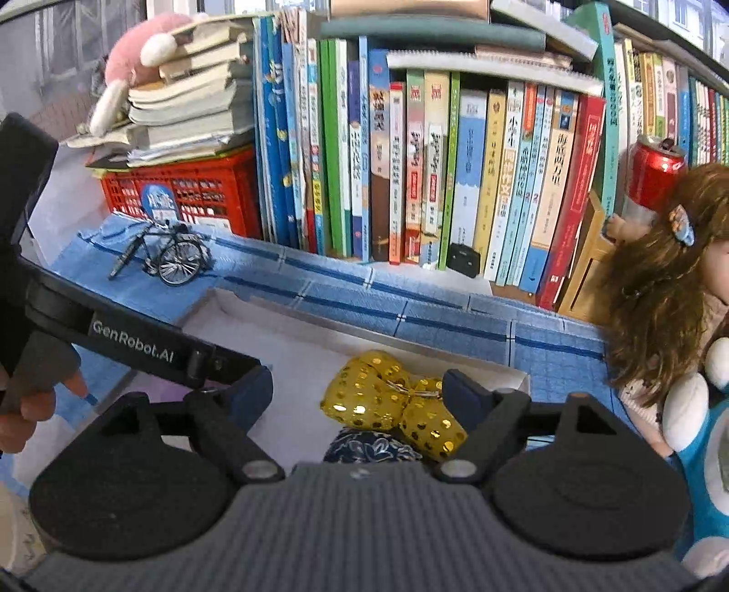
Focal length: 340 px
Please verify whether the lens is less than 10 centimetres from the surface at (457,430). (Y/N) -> N
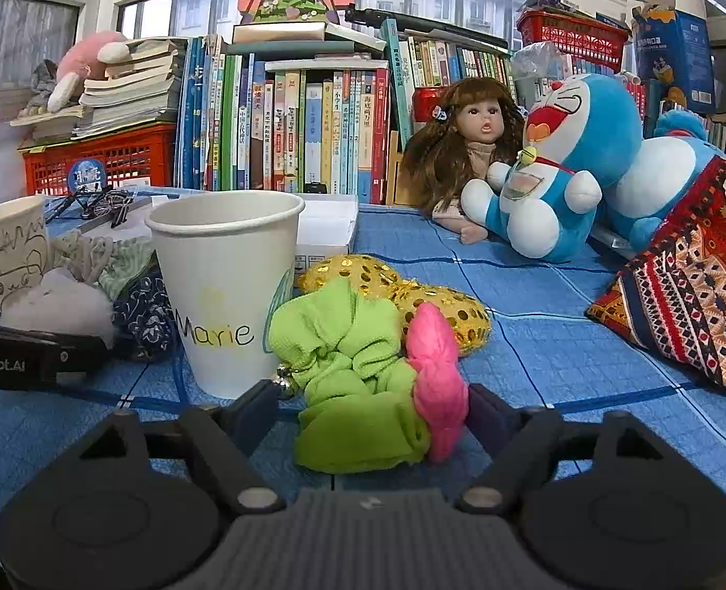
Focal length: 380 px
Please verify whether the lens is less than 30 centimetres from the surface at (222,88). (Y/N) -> N
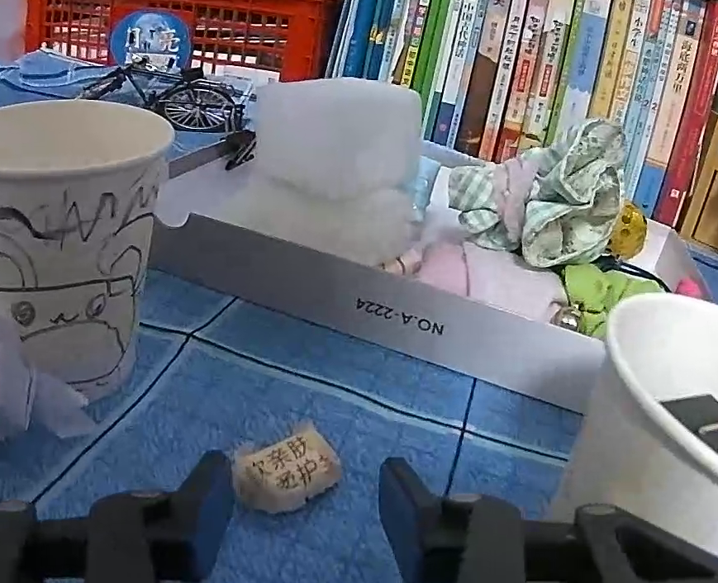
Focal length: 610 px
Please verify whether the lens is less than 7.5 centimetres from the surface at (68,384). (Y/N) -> N
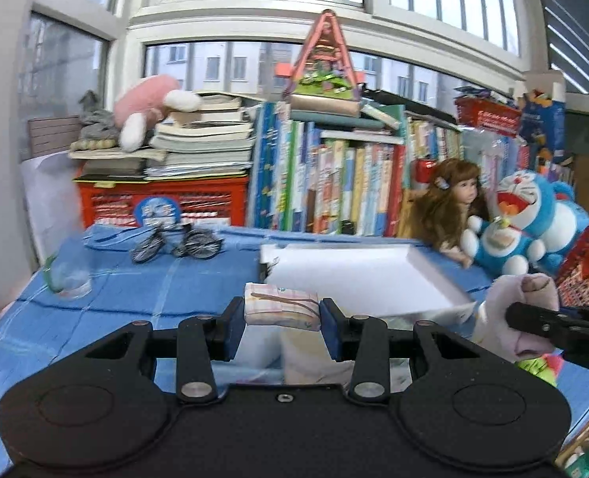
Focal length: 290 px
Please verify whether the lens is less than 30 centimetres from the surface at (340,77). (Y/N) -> N
